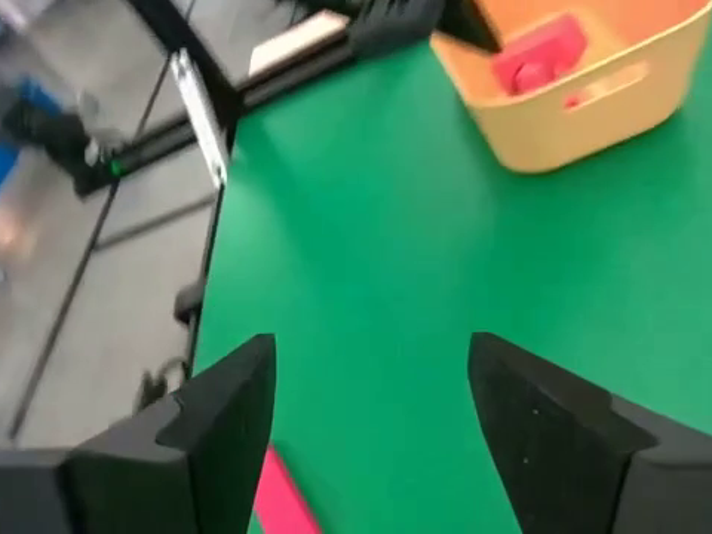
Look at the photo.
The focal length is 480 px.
Query: How far from the camera would you say the surface at (74, 353) is?
Result: Approximately 68.8 inches.
Query: Which one's nearer, the surface at (528, 395) or the surface at (429, 457)?
Result: The surface at (528, 395) is closer.
Query: is the surface at (419, 252) further away than 6 inches from cam
(Y/N)
Result: Y
Query: How far away from the viewer does the surface at (327, 138) sit?
Result: Looks like 18.7 inches.
Query: Checking: how far is the surface at (260, 422) from my camera right now?
Result: About 3.5 inches.
